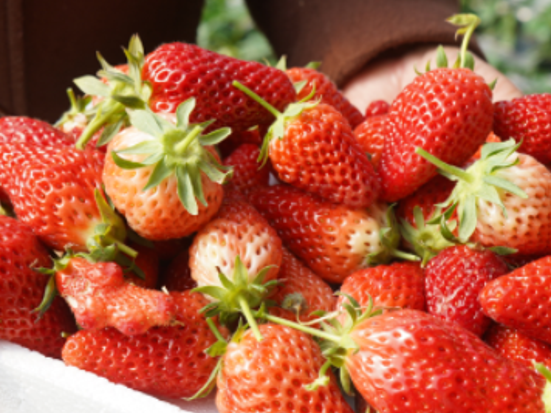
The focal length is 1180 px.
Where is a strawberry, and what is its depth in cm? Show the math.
Pixel: (423, 368)
Edges: (271, 319), (537, 409)
Span in the image = √((537 − 271)² + (409 − 319)²) = 281 px
Real span ≈ 7.1 cm
Depth = focal length × real span / span in the image = 1180 × 7.1 / 281 = 29.8 cm
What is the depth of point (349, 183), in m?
0.341
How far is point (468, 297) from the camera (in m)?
0.330
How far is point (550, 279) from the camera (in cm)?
31.9
